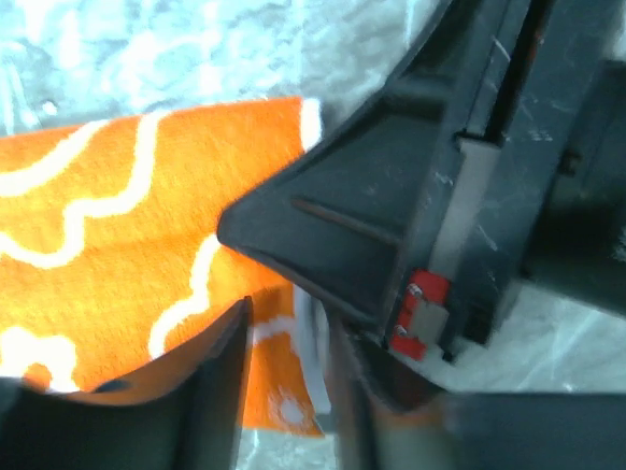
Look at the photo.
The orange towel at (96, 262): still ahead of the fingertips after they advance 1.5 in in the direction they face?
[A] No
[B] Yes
A
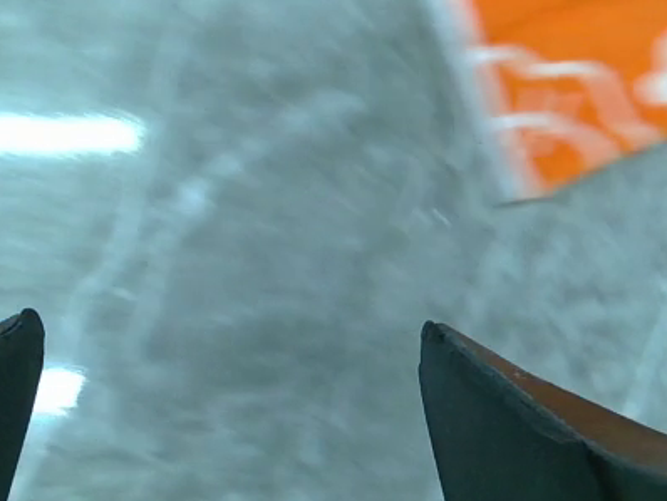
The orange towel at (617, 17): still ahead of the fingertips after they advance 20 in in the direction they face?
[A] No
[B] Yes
A
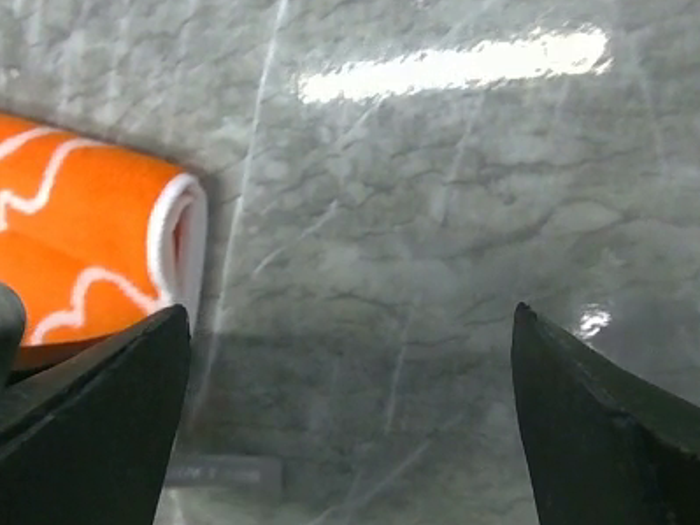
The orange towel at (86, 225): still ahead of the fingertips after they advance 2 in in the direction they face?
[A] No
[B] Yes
B
